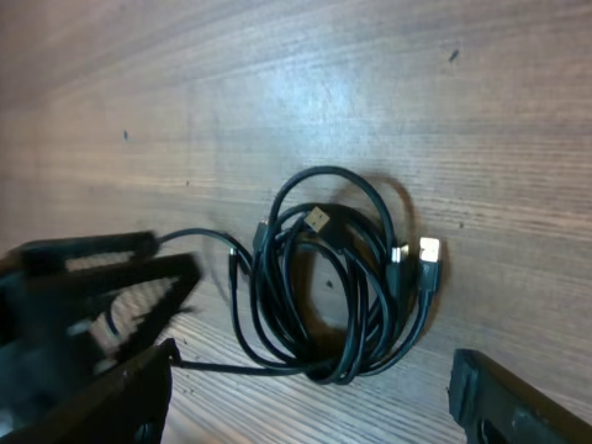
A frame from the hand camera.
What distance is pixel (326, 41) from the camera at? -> 273 millimeters.
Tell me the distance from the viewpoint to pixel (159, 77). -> The camera is 397 millimeters from pixel (159, 77).
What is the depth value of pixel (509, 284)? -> Maybe 213 millimeters.
